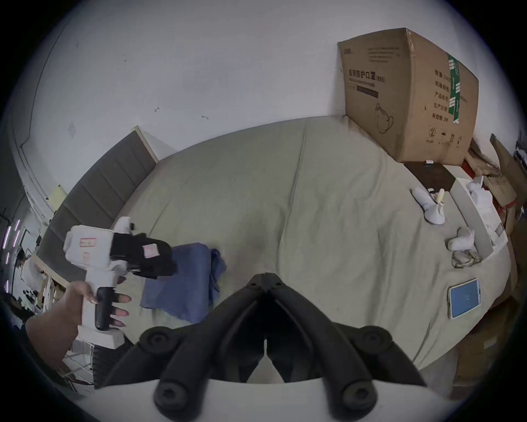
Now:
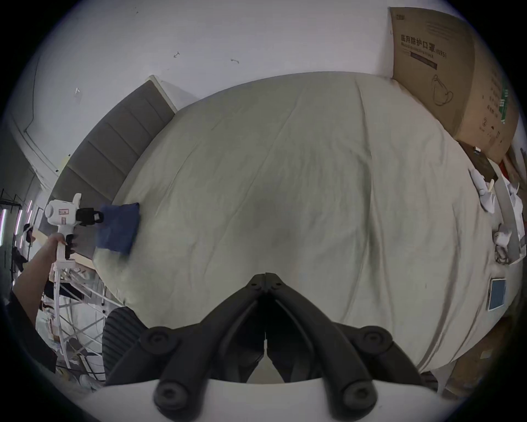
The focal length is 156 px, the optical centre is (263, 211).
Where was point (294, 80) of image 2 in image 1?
[253, 135]
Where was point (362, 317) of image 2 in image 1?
hidden
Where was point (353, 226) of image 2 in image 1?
[265, 264]
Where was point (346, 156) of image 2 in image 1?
[271, 209]
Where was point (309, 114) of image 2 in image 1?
[252, 173]
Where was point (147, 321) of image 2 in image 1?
[130, 335]
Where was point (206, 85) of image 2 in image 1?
[182, 139]
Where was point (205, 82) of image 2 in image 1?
[181, 136]
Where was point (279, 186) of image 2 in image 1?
[219, 237]
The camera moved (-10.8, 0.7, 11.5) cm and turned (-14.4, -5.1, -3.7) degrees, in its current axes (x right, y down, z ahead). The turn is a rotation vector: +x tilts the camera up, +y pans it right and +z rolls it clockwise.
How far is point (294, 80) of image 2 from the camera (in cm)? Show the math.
Same point in image 1: (253, 135)
Lens distortion: too large to triangulate
Depth ≈ 56.3 cm
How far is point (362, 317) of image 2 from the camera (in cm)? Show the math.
Same point in image 1: hidden, so can't triangulate
Depth ≈ 14.9 cm
